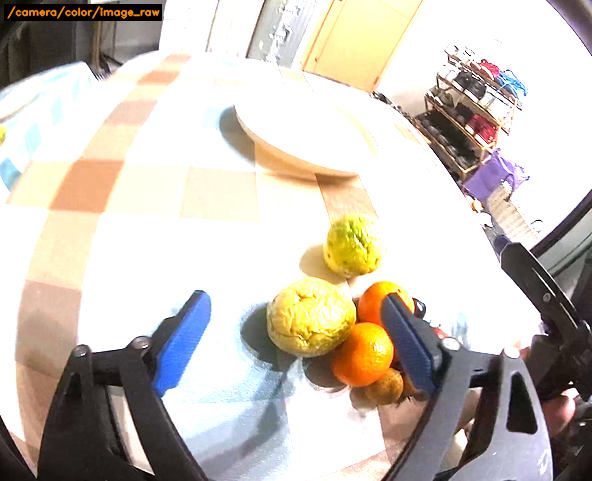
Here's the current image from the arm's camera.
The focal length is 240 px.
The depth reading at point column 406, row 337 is 8 cm.
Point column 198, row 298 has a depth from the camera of 10 cm.
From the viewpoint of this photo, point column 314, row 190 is 24 cm away.
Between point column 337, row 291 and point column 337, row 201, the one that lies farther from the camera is point column 337, row 201.
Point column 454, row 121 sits 126 cm from the camera.
